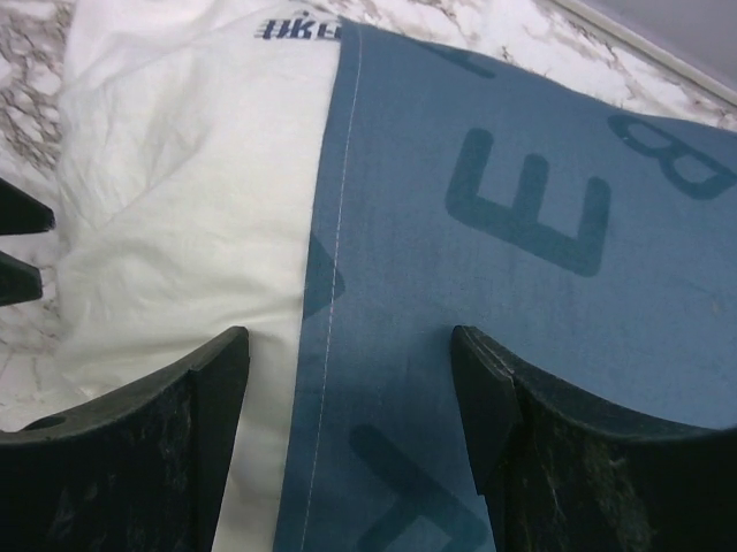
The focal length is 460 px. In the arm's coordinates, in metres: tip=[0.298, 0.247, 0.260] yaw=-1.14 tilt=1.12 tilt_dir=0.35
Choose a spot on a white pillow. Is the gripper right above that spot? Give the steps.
White pillow: pixel (192, 115)
Going straight down, the gripper lands at: (349, 333)
Error right in the image: about -0.059 m
Error up in the image: about 0.085 m
Image right, in the arm's axes = (cos(yaw), sin(yaw)) = (cos(-1.14), sin(-1.14)) = (0.418, -0.909)
Image up, in the arm's axes = (-sin(yaw), cos(yaw)) = (0.909, 0.418)
Move = error right * image right + error up * image up = -0.059 * (0.418, -0.909) + 0.085 * (0.909, 0.418) = (0.053, 0.089) m
Target = tip + move = (0.298, 0.247) + (0.053, 0.089) = (0.351, 0.336) m
Distance to move = sqrt(0.053^2 + 0.089^2) = 0.104 m
Lined up (within 0.02 m)? 0.104 >= 0.02, so no
